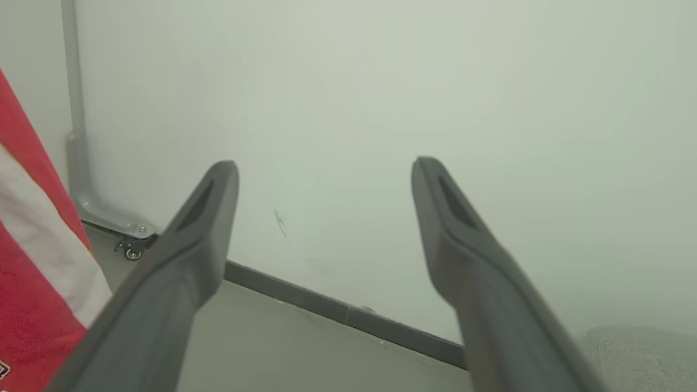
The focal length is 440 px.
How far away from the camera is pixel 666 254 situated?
0.671 m

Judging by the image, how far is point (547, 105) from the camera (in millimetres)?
630

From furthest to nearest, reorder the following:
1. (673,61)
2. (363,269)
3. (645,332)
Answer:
(363,269)
(673,61)
(645,332)

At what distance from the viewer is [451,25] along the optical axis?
61.9 centimetres

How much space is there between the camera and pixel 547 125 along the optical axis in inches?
25.24

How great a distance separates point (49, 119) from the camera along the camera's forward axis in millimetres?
827

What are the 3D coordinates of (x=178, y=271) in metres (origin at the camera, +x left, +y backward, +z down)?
(0.031, -0.079, 0.014)

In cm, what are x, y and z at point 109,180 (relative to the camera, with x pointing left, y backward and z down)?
(54.4, -95.0, -3.2)

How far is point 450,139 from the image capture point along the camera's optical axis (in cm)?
68.9

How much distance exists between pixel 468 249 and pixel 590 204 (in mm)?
671

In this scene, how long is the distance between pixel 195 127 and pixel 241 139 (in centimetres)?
10.2

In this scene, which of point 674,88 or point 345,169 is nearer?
point 674,88

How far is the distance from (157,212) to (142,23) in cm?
40.5

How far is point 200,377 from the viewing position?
729mm

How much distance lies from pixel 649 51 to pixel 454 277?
0.631m

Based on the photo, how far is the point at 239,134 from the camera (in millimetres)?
798

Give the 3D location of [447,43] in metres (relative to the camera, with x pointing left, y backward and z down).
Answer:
(-0.142, -0.630, -0.219)

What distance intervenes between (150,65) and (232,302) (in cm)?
49.8

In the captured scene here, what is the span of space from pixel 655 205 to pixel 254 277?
2.288 feet

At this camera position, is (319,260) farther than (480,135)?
Yes

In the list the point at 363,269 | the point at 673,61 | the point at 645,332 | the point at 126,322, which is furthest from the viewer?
the point at 363,269

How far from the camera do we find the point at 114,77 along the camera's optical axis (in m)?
0.833

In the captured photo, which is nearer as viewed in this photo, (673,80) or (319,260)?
(673,80)
